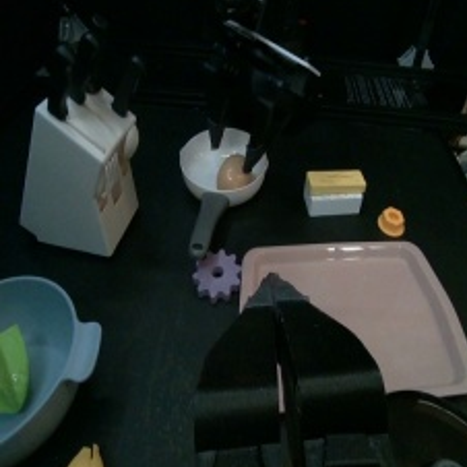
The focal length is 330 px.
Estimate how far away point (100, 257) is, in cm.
35.9
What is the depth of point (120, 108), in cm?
32.1
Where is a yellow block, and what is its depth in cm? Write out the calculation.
Location: (335, 187)
Endpoints: (304, 193), (364, 193)
Apparent size = 364 − 304 = 60 px
Actual size ≈ 7.5 cm
Depth = focal length × actual size / apparent size = 330 × 7.5 / 60 = 41.2 cm
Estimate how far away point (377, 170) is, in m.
0.477
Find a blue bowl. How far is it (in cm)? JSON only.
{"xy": [48, 346], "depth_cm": 28.4}
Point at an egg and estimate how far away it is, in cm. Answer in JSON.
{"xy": [240, 170], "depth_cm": 40.1}
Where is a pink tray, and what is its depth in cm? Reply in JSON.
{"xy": [381, 319], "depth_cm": 32.8}
